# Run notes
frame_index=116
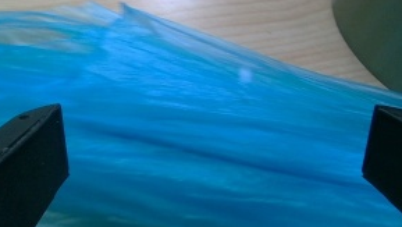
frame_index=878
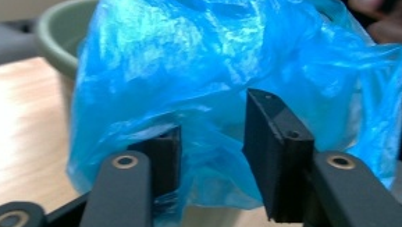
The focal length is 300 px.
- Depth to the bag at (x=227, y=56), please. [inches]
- About 4.5in.
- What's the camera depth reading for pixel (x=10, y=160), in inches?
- Looks like 13.5in.
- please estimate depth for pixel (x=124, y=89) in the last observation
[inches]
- Pixel (x=124, y=89) in the last observation sits about 3.8in away.
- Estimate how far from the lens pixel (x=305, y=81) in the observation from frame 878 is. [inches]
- It's 5.3in away.
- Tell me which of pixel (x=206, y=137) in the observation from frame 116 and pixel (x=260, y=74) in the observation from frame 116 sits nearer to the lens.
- Pixel (x=206, y=137) in the observation from frame 116, it seems.
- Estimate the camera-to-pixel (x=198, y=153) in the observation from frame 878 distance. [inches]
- About 4.8in from the camera.
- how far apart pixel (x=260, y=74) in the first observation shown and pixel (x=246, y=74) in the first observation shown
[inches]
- 0.3in or so.
